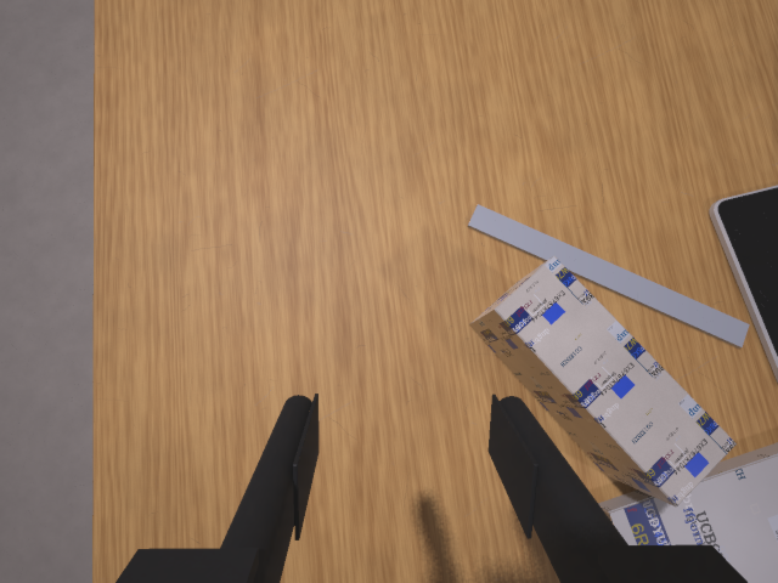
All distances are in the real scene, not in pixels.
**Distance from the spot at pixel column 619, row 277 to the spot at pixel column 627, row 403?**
0.127 m

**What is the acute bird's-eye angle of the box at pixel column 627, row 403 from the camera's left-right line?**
49°

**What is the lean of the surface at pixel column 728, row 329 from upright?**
90°

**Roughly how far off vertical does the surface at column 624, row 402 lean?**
90°

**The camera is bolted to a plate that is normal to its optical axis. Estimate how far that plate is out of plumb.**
79°

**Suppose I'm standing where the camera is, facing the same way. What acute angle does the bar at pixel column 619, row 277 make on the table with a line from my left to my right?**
25°

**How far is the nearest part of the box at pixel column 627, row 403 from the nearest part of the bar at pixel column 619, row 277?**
0.026 m

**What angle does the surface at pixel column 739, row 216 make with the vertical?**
90°

